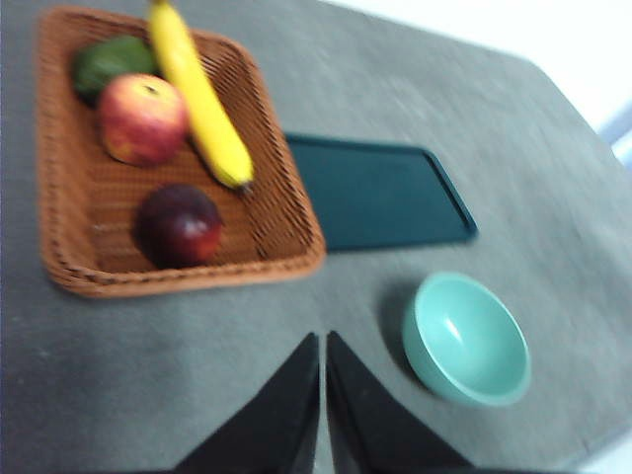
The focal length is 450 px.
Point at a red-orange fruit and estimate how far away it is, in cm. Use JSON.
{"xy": [141, 118], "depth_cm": 35.0}
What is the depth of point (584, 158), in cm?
89.4
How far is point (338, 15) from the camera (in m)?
0.777
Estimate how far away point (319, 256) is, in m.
0.360
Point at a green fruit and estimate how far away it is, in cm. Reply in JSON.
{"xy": [110, 61], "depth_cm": 38.1}
